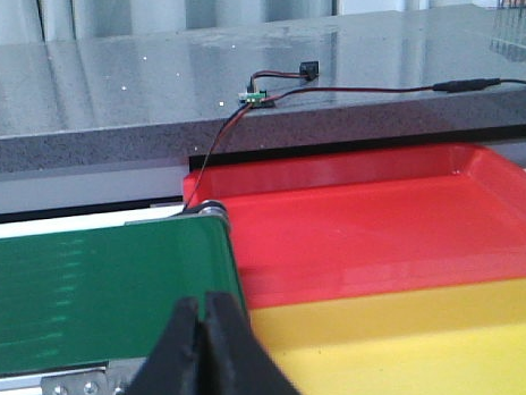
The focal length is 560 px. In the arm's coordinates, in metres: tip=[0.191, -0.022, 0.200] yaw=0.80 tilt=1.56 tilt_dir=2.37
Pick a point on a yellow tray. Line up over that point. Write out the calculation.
Yellow tray: at (442, 378)
Spot straight below the gripper: below the image
Gap right in the image ~ 0.129 m
Gap up in the image ~ 0.185 m
Image right, in the arm's axes = (cos(yaw), sin(yaw)) = (cos(0.80), sin(0.80)) = (0.697, 0.717)
Image up, in the arm's axes = (-sin(yaw), cos(yaw)) = (-0.717, 0.697)
Move = gap right * image right + gap up * image up = 0.129 * (0.697, 0.717) + 0.185 * (-0.717, 0.697) = (-0.043, 0.221) m
Target = tip + move = (0.191, -0.022) + (-0.043, 0.221) = (0.148, 0.199) m
Distance to move = sqrt((-0.043)**2 + 0.221**2) = 0.225 m
Lined up already (within 0.02 m)? 0.225 >= 0.02, so no
